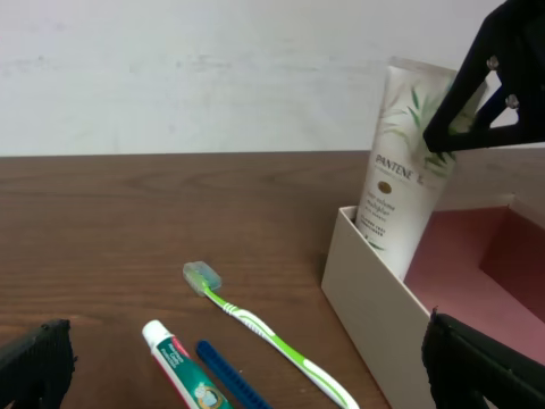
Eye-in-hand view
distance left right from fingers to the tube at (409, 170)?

Right: 0.11 metres

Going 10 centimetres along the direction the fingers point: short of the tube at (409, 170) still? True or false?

True

